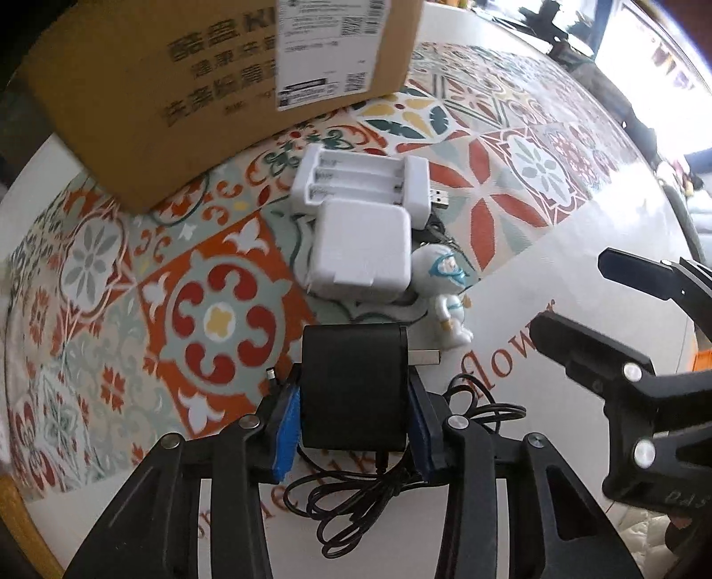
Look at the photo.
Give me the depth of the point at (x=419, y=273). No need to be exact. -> about 5 inches
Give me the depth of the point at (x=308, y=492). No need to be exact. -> about 5 inches
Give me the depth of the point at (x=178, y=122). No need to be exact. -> about 4 inches
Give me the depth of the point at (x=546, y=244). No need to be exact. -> about 6 inches
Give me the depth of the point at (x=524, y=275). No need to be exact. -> about 6 inches
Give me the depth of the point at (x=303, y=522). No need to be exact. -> about 4 inches
